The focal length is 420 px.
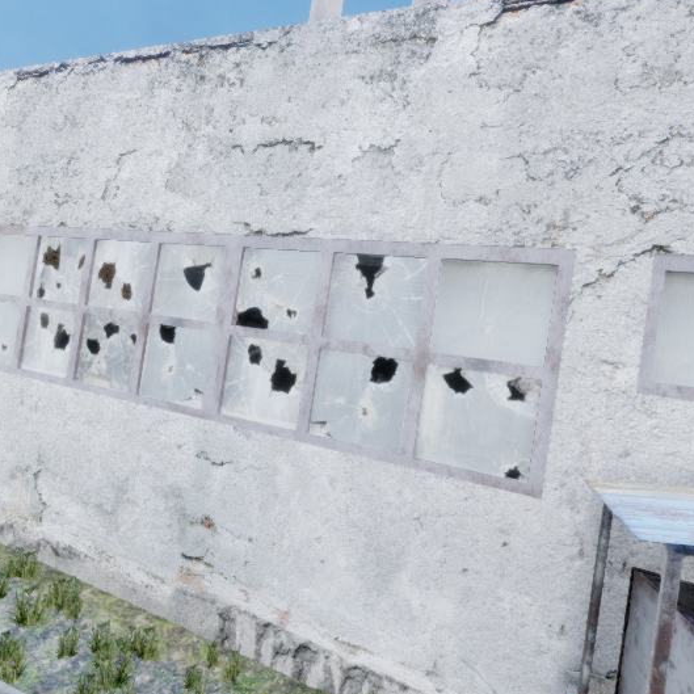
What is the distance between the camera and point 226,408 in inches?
509

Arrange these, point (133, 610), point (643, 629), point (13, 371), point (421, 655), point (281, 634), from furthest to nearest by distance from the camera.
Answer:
point (13, 371) → point (133, 610) → point (281, 634) → point (421, 655) → point (643, 629)

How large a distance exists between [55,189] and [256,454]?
5555 mm

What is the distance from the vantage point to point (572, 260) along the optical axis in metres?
4.30

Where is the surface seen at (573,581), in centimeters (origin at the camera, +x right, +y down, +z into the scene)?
(215, 224, 409)

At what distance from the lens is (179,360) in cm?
1714

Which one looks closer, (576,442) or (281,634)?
(576,442)

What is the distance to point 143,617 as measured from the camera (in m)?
5.47

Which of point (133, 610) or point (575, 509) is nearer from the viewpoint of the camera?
point (575, 509)

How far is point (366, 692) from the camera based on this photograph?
4.62 m

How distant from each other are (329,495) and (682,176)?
477 cm

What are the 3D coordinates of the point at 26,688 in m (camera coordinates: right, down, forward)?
(-3.27, 3.48, 4.15)

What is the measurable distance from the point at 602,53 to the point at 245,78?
4215mm

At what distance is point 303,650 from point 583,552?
10.7 feet

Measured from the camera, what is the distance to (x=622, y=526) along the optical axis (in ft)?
13.1

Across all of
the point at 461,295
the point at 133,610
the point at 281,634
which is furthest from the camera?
the point at 461,295

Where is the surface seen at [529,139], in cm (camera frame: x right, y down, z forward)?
(190, -217, 447)

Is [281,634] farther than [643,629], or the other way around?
[281,634]

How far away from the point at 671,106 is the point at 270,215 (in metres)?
4.29

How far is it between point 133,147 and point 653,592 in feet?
26.7

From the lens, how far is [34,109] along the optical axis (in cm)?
698

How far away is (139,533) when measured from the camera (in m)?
5.72

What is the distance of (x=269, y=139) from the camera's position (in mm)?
5466
